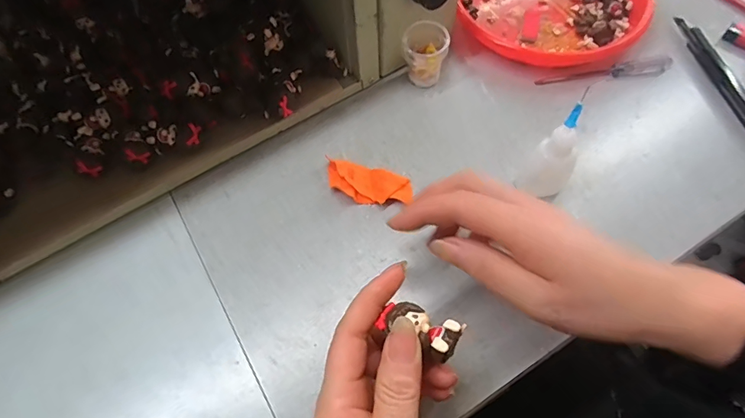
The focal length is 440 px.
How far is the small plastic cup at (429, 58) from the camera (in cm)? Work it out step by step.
Opposite edges: (426, 20), (426, 87)
Physical size across the view ≈ 5.8 cm
Size in the image = 87 - 20 = 67 px
Depth = focal length × physical size / size in the image = 440 × 5.8 / 67 = 38.1 cm
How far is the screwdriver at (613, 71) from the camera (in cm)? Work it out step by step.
Opposite edges: (534, 82), (672, 62)
Physical size across the view ≈ 12.3 cm
Size in the image = √((672 - 534)² + (82 - 62)²) = 139 px
Depth = focal length × physical size / size in the image = 440 × 12.3 / 139 = 38.9 cm
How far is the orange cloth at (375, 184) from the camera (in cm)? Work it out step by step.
Opposite edges: (328, 176), (413, 196)
Physical size across the view ≈ 6.7 cm
Size in the image = √((413 - 328)² + (196 - 176)²) = 87 px
Depth = focal length × physical size / size in the image = 440 × 6.7 / 87 = 33.9 cm
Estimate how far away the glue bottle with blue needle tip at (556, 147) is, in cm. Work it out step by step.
Opposite edges: (592, 85), (528, 192)
Physical size across the view ≈ 8.5 cm
Size in the image = √((592 - 528)² + (192 - 85)²) = 125 px
Depth = focal length × physical size / size in the image = 440 × 8.5 / 125 = 29.9 cm
